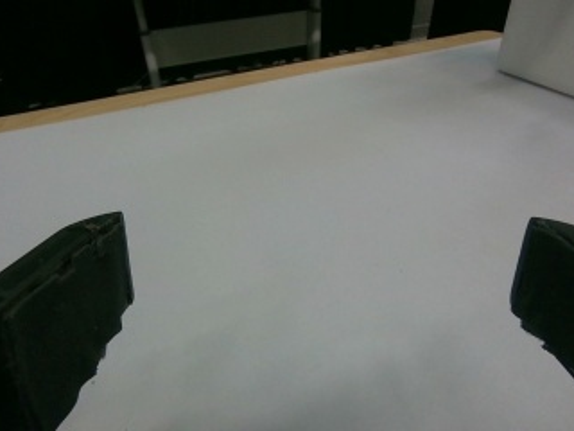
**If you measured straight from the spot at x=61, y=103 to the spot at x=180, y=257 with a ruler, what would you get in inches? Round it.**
71

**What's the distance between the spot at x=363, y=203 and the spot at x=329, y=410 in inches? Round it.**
5

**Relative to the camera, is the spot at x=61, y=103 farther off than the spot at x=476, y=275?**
yes

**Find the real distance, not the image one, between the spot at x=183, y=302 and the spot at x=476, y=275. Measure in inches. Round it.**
6

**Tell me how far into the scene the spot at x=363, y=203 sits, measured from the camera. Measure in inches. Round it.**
10

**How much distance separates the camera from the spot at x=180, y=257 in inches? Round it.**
9

